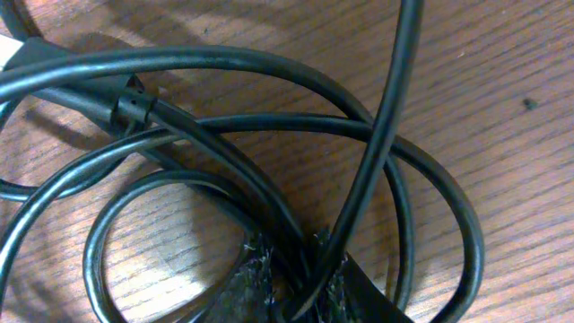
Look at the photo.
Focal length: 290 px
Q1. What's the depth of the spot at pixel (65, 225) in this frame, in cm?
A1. approximately 10 centimetres

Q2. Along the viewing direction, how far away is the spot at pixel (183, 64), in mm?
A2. approximately 71 millimetres

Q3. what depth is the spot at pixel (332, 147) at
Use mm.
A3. approximately 91 millimetres

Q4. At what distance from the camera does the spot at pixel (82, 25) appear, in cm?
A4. approximately 9 centimetres

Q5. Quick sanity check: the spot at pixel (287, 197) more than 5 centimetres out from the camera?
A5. yes

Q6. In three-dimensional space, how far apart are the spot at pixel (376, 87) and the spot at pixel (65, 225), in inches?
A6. approximately 4 inches

